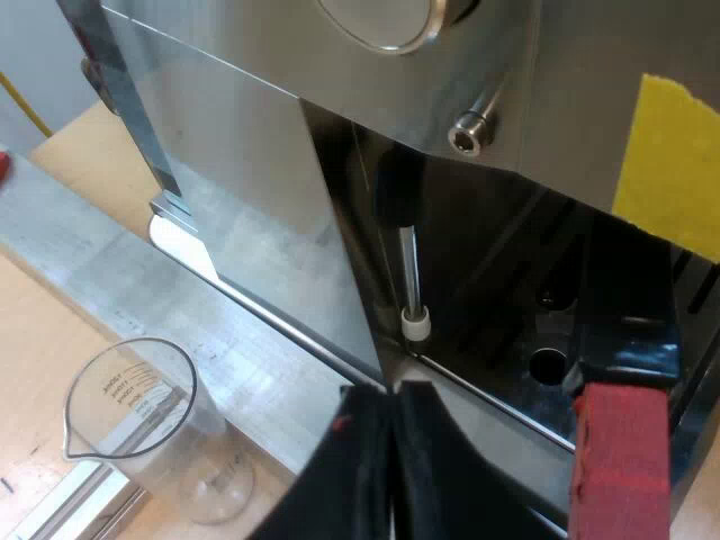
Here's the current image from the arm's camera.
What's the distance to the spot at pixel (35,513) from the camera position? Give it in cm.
33.1 centimeters
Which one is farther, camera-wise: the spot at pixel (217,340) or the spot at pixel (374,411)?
the spot at pixel (217,340)
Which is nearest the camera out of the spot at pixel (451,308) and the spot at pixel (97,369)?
the spot at pixel (97,369)
